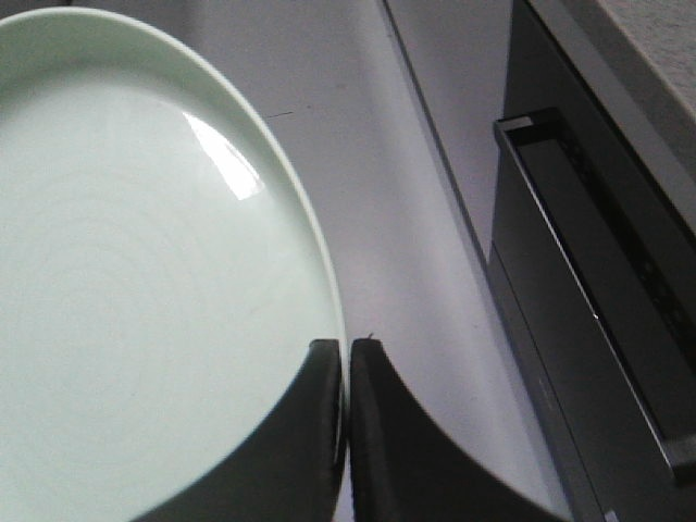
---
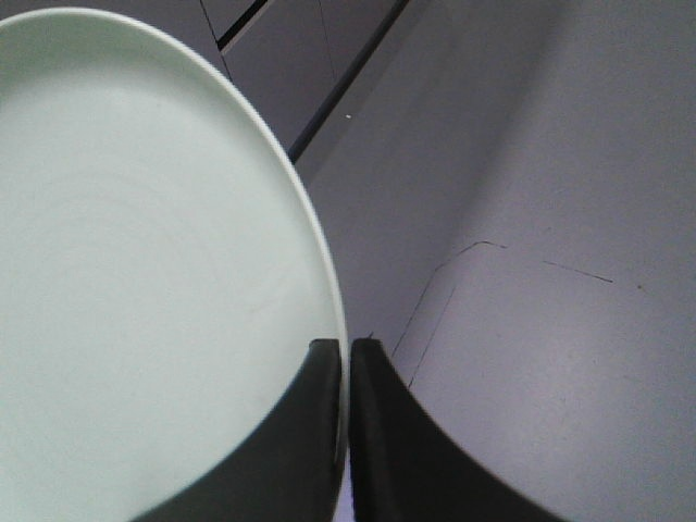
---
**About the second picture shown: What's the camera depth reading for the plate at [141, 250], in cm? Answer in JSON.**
{"estimate_cm": 15.8}

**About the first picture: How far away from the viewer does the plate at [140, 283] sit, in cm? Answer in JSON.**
{"estimate_cm": 15.7}

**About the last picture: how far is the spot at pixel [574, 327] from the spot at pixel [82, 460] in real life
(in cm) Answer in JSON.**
{"estimate_cm": 111.3}

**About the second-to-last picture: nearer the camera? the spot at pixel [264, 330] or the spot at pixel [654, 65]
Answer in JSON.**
{"estimate": "spot at pixel [264, 330]"}

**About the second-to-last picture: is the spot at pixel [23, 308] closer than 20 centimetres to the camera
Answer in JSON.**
{"estimate": true}

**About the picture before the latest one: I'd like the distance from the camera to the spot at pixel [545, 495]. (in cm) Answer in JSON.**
{"estimate_cm": 95.6}

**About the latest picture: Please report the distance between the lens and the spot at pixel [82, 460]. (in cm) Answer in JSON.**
{"estimate_cm": 15.4}

